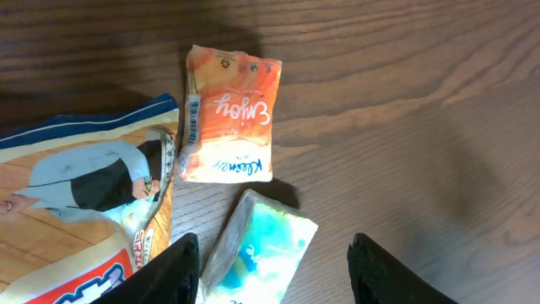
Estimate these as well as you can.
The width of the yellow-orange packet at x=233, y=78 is 45 millimeters.
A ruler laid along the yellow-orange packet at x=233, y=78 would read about 69 millimeters.
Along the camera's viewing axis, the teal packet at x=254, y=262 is 163 millimeters out.
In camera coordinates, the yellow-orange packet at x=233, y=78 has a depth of 142 millimeters.
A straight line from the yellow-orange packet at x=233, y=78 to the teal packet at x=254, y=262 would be 106 millimeters long.
